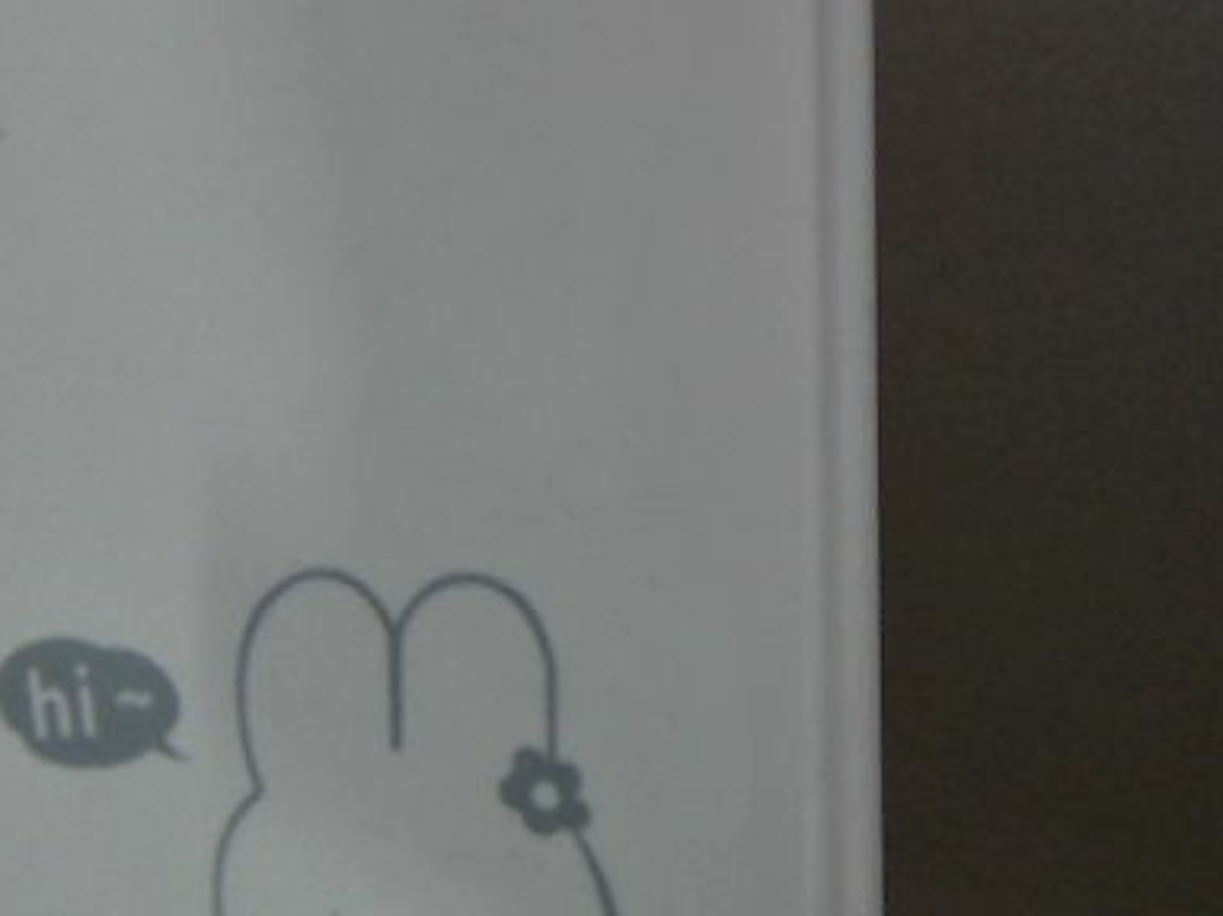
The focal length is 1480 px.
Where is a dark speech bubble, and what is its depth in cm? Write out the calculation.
Position in the image: (87, 703)
Opposite edges: (89, 646), (89, 767)
Size in pixels = 767 - 646 = 121 px
Physical size ~ 1.7 cm
Distance = focal length * physical size / size in pixels = 1480 * 1.7 / 121 = 20.8 cm
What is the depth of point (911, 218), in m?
0.206
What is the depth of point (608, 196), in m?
0.186
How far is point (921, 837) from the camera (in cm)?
20.3
